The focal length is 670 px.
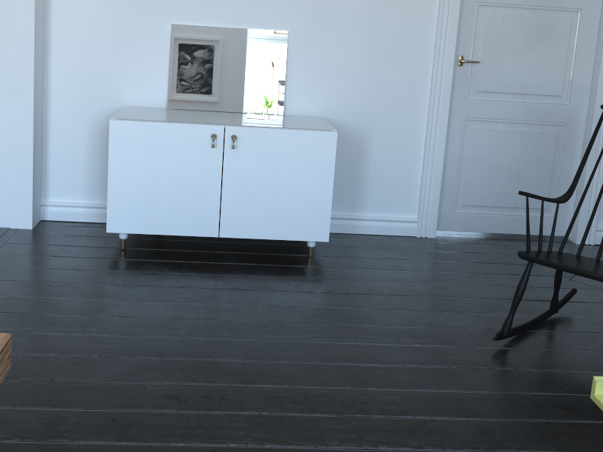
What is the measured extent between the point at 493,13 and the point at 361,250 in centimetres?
167

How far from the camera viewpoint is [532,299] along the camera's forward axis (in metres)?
3.50

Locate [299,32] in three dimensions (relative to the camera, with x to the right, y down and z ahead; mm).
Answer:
(-8, -1156, 3919)

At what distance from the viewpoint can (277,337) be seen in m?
2.88

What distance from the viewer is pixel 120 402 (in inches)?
91.7

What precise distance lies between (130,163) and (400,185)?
1708 mm

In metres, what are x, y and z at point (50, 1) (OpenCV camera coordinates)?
(-1.46, -1.29, 3.71)

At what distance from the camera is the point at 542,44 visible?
4152mm

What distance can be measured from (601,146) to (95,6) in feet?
10.6

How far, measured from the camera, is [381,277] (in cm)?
362

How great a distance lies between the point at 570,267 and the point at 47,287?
228cm

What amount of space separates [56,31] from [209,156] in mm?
1245

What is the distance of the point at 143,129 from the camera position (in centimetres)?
344

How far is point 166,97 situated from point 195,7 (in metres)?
0.57

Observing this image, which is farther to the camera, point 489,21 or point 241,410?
point 489,21

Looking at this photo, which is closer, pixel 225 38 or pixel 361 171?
pixel 225 38

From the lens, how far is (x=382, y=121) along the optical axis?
4.14 metres

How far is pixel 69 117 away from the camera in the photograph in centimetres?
393

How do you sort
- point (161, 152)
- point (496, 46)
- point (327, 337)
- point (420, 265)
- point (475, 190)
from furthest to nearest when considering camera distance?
1. point (475, 190)
2. point (496, 46)
3. point (420, 265)
4. point (161, 152)
5. point (327, 337)

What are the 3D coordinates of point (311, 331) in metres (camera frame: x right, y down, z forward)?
(0.04, 0.44, 2.96)

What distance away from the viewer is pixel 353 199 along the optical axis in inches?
168

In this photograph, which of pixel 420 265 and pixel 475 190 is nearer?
pixel 420 265

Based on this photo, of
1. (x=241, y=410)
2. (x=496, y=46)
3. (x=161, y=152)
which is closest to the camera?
(x=241, y=410)
